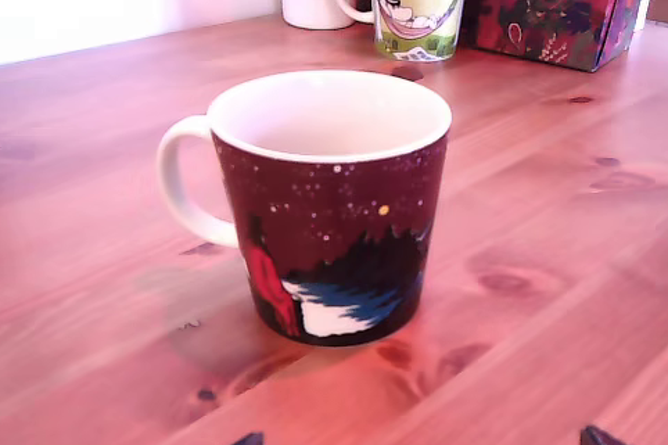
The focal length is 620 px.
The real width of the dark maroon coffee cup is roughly 0.105 m.
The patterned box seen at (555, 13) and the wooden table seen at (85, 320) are 0.428 m apart.
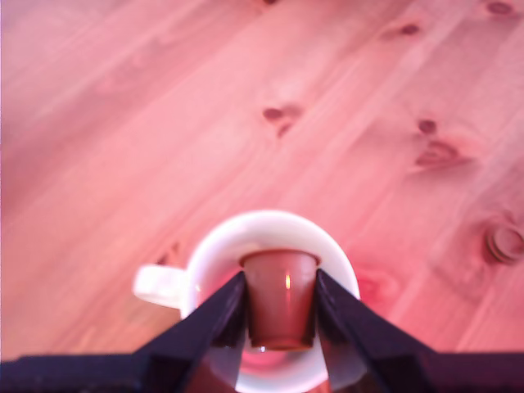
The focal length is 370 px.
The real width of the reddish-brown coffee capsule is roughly 0.021 m.
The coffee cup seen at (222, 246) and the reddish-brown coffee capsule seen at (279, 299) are 0.075 m apart.
